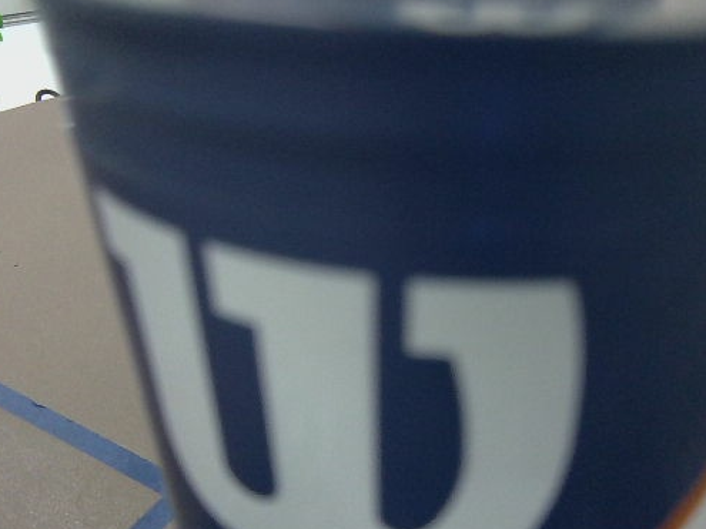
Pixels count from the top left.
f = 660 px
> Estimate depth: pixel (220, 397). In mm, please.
about 160 millimetres
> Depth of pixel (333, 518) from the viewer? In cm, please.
about 14.1 centimetres
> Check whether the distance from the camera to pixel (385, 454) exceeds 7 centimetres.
yes
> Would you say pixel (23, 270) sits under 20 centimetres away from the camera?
no
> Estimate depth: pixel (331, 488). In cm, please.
about 14.1 centimetres
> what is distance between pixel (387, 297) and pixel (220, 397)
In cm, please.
about 4.9 centimetres
